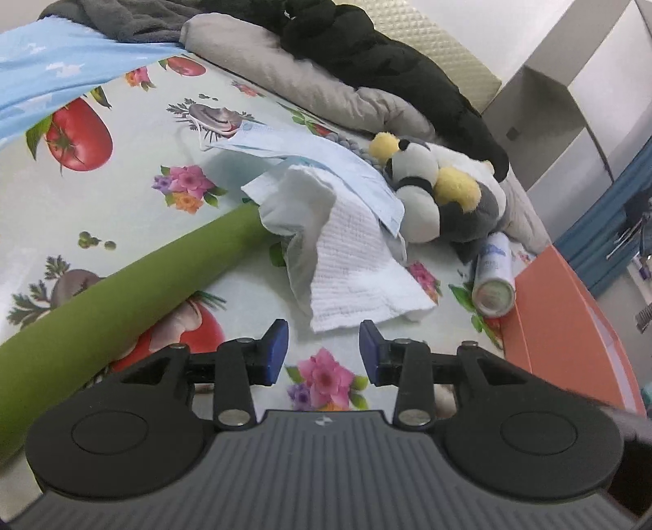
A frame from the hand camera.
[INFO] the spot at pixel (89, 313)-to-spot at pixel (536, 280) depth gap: 24.5 centimetres.
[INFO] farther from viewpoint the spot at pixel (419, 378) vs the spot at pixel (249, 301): The spot at pixel (249, 301).
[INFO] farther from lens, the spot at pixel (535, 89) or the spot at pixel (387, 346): The spot at pixel (535, 89).
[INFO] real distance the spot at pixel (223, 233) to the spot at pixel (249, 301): 4.5 centimetres.
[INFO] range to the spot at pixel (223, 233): 17.3 centimetres.
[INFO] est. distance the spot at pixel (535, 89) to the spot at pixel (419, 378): 238.7 centimetres.
